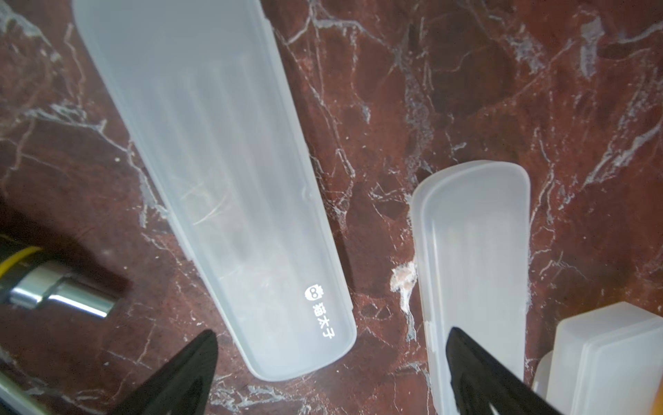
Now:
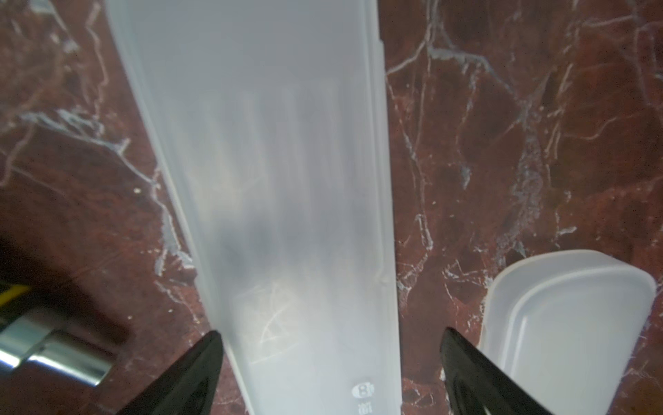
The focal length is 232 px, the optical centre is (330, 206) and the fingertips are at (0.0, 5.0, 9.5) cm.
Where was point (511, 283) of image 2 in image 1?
[419, 193]
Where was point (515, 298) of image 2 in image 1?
[421, 203]
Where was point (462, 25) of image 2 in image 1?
[334, 1]
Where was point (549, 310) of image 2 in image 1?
[448, 208]
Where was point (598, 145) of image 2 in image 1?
[462, 75]
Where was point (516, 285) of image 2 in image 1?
[422, 193]
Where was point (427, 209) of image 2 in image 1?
[343, 143]
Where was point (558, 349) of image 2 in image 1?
[467, 242]
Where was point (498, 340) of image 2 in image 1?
[421, 244]
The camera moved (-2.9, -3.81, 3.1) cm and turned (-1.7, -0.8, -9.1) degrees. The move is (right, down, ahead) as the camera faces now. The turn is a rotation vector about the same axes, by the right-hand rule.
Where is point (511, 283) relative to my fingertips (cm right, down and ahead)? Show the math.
Same point in image 1: (419, 193)
Lens distortion: small
Corrected for the turn = (419, 193) rotated by (1.7, 0.8, 9.1) degrees = (424, 201)
Parallax in x = 424 - 511 = -87 px
Pixels from centre = 424 - 330 = 94 px
Depth = (focal length * move right - pixels from centre * move ahead) / parallax = (232 * (-2.9) - 94 * 3.1) / (-87) = (-672.8 - 291.4) / (-87) = -964.2 / (-87) = 11.1 cm
Right of the camera: about 8.7 cm
Down from the camera: about 3.5 cm
From the fingertips = (right, down, depth) - fingertips = (8.7, 3.5, 11.1) - (0.0, 5.0, 9.5) = (8.7, -1.5, 1.6) cm
Between the fingers? no
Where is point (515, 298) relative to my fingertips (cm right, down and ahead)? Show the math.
Same point in image 1: (421, 203)
Lens distortion: small
Corrected for the turn = (421, 203) rotated by (1.7, 0.8, 9.1) degrees = (425, 211)
Parallax in x = 425 - 515 = -90 px
Pixels from centre = 425 - 330 = 95 px
Depth = (focal length * move right - pixels from centre * move ahead) / parallax = (232 * (-2.9) - 95 * 3.1) / (-90) = (-672.8 - 294.5) / (-90) = -967.3 / (-90) = 10.7 cm
Right of the camera: about 8.5 cm
Down from the camera: about 4.0 cm
From the fingertips = (right, down, depth) - fingertips = (8.5, 4.0, 10.7) - (0.0, 5.0, 9.5) = (8.5, -1.0, 1.2) cm
Between the fingers? no
